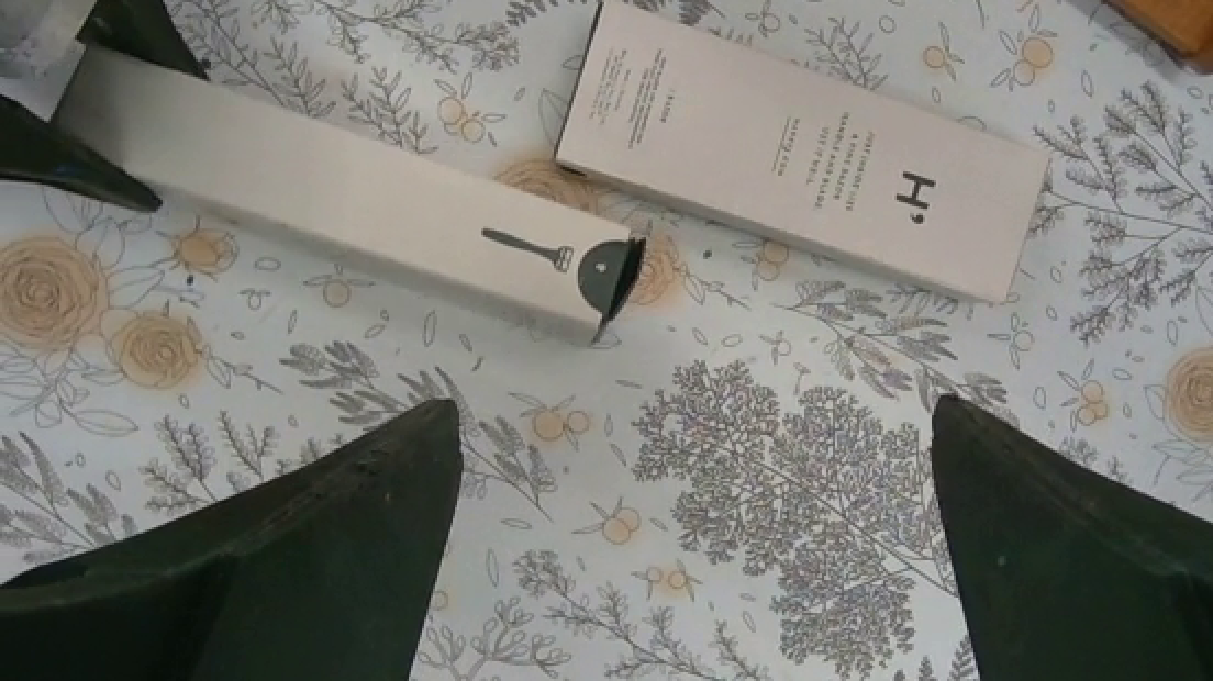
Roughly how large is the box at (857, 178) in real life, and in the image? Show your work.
Physical span ≈ 16.2 cm
Edge pixels: (579, 81), (1023, 237)
Apparent span = √((1023 − 579)² + (237 − 81)²) = 471 px
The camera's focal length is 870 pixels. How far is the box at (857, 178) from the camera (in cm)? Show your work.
Distance = focal length × physical span / apparent span = 870 × 16.2 / 471 = 29.9 cm
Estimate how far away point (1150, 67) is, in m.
0.34
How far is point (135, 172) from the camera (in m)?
0.24
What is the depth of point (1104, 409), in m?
0.35
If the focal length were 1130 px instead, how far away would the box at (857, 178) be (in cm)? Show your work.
Distance = focal length × physical span / apparent span = 1130 × 16.2 / 471 = 38.9 cm
